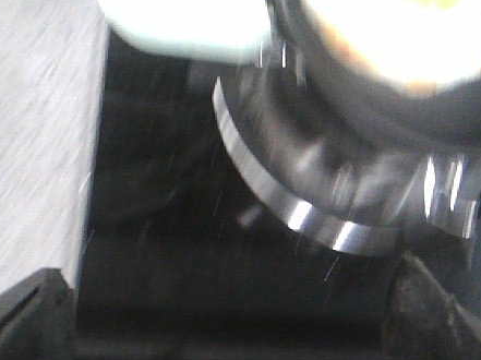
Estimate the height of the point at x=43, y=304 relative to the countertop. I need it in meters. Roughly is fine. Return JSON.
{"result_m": 0.16}

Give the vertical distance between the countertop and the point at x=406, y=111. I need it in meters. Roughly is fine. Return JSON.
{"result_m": 0.07}

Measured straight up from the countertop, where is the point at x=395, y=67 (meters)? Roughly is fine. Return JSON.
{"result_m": 0.07}

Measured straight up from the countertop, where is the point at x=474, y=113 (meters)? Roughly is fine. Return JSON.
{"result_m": 0.07}

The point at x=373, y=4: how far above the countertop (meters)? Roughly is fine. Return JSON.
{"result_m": 0.07}

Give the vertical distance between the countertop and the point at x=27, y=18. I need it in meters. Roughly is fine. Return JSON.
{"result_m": 0.00}

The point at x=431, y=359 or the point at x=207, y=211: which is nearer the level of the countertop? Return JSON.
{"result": "point at x=207, y=211"}

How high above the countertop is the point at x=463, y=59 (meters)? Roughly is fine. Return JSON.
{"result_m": 0.07}

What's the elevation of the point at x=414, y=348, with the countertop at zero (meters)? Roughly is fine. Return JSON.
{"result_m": 0.17}

